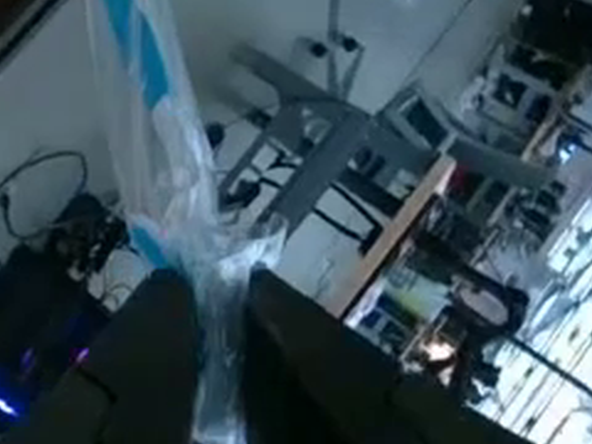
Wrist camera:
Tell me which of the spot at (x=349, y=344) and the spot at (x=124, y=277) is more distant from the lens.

the spot at (x=124, y=277)

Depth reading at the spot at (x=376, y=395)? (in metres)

approximately 0.07 m

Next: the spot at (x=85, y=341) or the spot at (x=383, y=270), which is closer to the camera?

the spot at (x=85, y=341)

